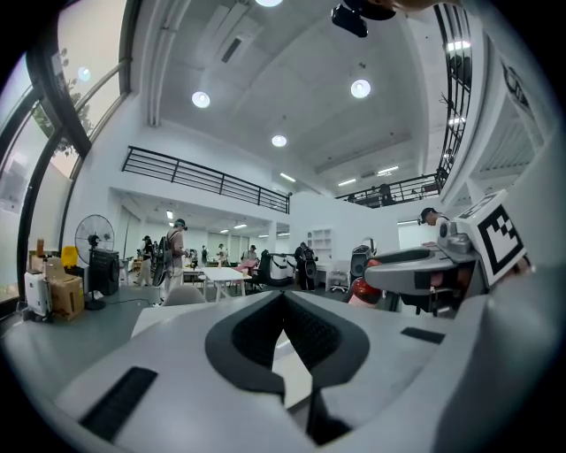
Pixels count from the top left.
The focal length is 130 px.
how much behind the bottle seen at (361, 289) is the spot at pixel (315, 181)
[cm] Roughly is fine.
By about 635 cm.

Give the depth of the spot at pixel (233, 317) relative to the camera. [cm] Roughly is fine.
It's roughly 6 cm from the lens.

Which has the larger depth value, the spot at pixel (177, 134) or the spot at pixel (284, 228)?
The spot at pixel (284, 228) is farther.

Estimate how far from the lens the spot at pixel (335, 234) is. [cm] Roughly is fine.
Somewhere near 401 cm.

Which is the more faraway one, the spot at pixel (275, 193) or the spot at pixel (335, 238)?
The spot at pixel (275, 193) is further.

